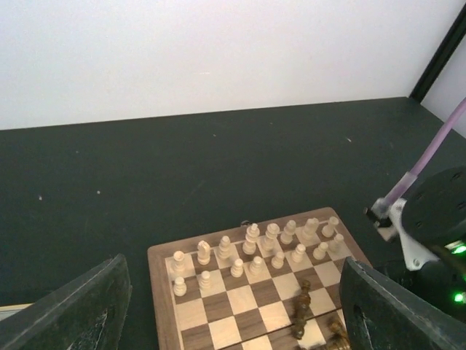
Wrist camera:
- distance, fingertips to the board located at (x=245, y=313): 26.6 cm.
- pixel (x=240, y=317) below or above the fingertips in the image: Below.
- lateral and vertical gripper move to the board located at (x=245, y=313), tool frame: 1.0 cm right; 21.4 cm down.
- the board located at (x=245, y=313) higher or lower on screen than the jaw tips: Lower.
